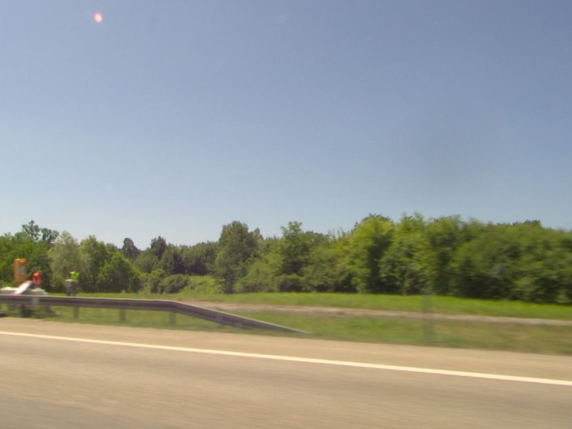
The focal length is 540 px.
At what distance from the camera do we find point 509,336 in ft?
45.9

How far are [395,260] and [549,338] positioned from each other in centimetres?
2378

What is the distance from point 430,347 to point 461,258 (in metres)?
22.2

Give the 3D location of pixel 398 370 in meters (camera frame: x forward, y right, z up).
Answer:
(8.62, 1.73, -2.34)

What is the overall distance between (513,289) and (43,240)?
59.8m

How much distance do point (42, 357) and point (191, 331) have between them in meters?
5.30

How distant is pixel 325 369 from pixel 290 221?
39.5 metres

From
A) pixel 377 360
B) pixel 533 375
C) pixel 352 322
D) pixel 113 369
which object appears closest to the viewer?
pixel 113 369

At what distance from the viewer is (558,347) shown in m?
11.5

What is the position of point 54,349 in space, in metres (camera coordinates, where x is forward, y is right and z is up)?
(9.75, -4.45, -2.49)

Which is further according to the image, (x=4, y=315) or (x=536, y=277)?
(x=536, y=277)

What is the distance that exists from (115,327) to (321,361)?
7189 mm

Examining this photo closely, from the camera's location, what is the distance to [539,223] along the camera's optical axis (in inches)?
1272

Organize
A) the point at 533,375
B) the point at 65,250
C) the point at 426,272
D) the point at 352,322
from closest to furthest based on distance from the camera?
the point at 533,375 → the point at 352,322 → the point at 426,272 → the point at 65,250

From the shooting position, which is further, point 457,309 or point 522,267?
point 522,267

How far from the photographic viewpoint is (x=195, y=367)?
8.36 meters

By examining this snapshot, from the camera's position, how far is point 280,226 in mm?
48442

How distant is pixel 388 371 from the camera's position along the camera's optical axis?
8527 mm

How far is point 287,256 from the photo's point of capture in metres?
47.4

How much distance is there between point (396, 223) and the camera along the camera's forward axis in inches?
1932

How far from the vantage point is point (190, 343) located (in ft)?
36.5

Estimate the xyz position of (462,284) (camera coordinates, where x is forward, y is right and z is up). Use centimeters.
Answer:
(3146, 956, -380)

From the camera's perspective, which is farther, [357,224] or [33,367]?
[357,224]
